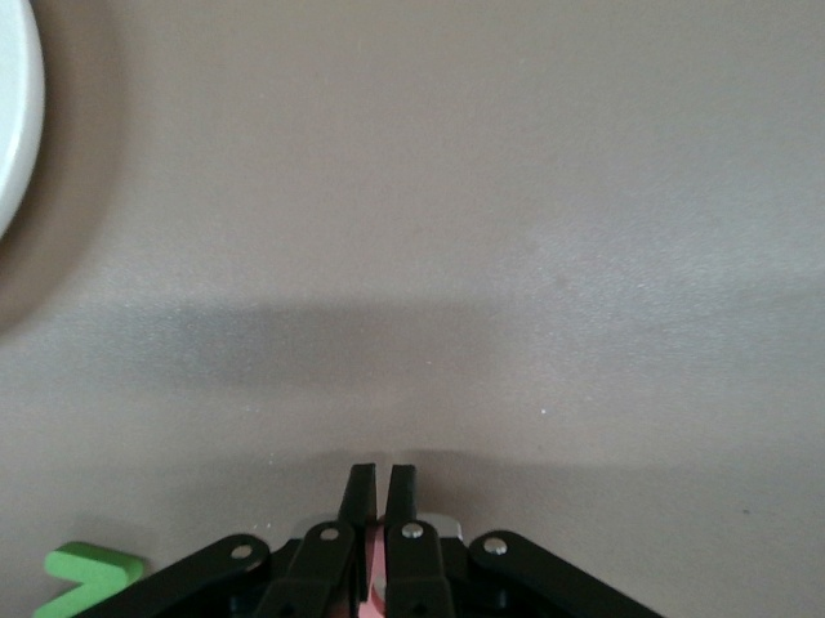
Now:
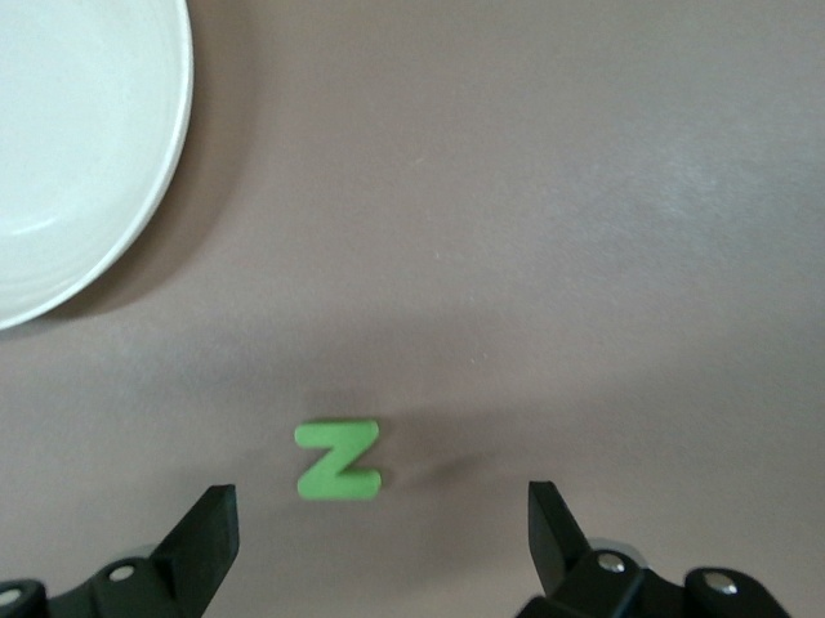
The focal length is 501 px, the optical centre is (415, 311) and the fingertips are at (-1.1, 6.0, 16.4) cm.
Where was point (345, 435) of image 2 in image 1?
[98, 574]
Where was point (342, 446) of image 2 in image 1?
[91, 585]
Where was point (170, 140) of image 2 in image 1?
out of view
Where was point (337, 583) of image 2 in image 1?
out of view
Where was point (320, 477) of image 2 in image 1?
[58, 613]
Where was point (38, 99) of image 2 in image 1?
out of view
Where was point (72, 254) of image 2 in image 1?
out of view
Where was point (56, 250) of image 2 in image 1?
out of view
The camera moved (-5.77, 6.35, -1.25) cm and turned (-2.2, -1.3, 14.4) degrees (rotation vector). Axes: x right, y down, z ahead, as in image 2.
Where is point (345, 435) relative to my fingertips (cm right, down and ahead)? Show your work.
Same point in image 1: (98, 574)
Lens distortion: small
With the camera's turn undone = (98, 574) rotated by (2.2, 1.3, -14.4) degrees = (190, 613)
Shift in y = 613 − 435 = 178 px
Pixels from centre = 613 − 311 = 302 px
Depth = (focal length × move down − pixels from centre × move ahead) / shift = (501 × 6.35 − 302 × (-1.25)) / 178 = (3181.35 − (-377.5)) / 178 = 3558.85 / 178 = 20.0 cm
Right of the camera = (x − centre x) × depth / focal length = (345 − 415) × 20.0 / 501 = -2.8 cm
Down from the camera = (y − centre y) × depth / focal length = (435 − 311) × 20.0 / 501 = 5.0 cm
From the fingertips = (right, down, depth) − fingertips = (-2.8, 5.0, 20.0) − (-1.1, 6.0, 16.4) = (-1.7, -1.0, 3.6) cm
Between the fingers? no
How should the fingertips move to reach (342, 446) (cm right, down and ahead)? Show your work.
Same point in image 1: (91, 585)
Lens distortion: small
With the camera's turn undone = (91, 585) rotated by (2.2, 1.3, -14.4) degrees = (187, 625)
Shift in y = 625 − 446 = 179 px
Pixels from centre = 625 − 311 = 314 px
Depth = (focal length × move down − pixels from centre × move ahead) / shift = (501 × 6.35 − 314 × (-1.25)) / 179 = (3181.35 − (-392.5)) / 179 = 3573.85 / 179 = 20.0 cm
Right of the camera = (x − centre x) × depth / focal length = (342 − 415) × 20.0 / 501 = -2.9 cm
Down from the camera = (y − centre y) × depth / focal length = (446 − 311) × 20.0 / 501 = 5.4 cm
From the fingertips = (right, down, depth) − fingertips = (-2.9, 5.4, 20.0) − (-1.1, 6.0, 16.4) = (-1.8, -0.6, 3.6) cm
Between the fingers? no
